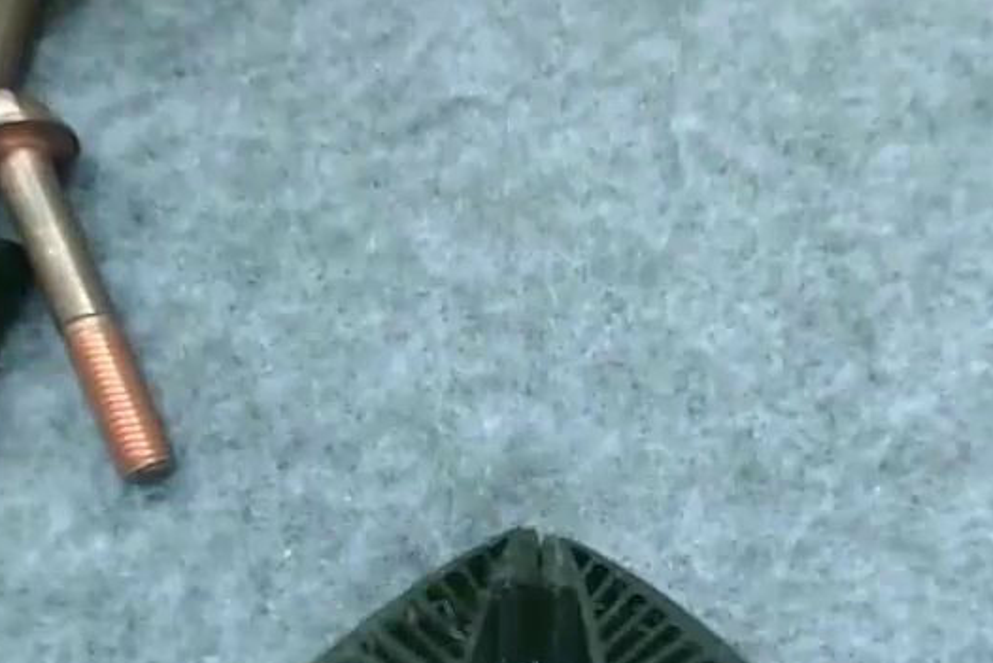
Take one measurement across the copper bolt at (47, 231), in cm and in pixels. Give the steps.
Real span ≈ 7.2 cm
Edges: (5, 91), (121, 475)
Apparent span = √((121 − 5)² + (475 − 91)²) = 401 px
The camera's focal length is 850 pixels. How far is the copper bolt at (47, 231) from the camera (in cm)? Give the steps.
Distance = focal length × real span / apparent span = 850 × 7.2 / 401 = 15.3 cm
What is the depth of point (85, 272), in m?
0.153
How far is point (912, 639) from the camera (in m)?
0.131
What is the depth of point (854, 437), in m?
0.137
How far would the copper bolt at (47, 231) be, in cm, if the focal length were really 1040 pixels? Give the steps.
Distance = focal length × real span / apparent span = 1040 × 7.2 / 401 = 18.7 cm
